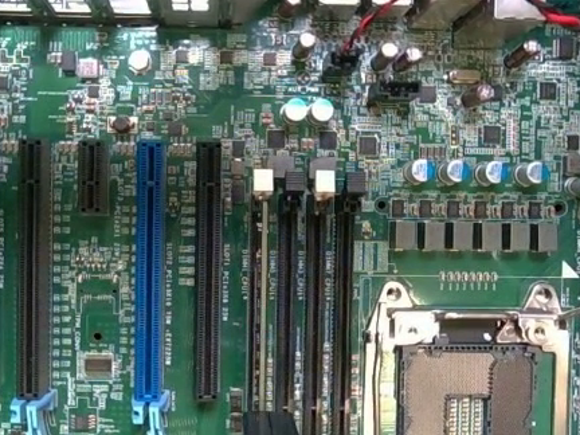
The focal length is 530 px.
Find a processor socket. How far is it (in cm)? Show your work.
Location: (467, 404)
Edges: (362, 391), (566, 395)
Apparent size = sqrt((566 - 362)^2 + (395 - 391)^2) = 204 px
Physical size: about 7.7 cm
Depth = focal length * physical size / apparent size = 530 * 7.7 / 204 = 20.0 cm
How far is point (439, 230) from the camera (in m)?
0.188
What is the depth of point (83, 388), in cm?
19.2
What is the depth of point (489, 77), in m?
0.195
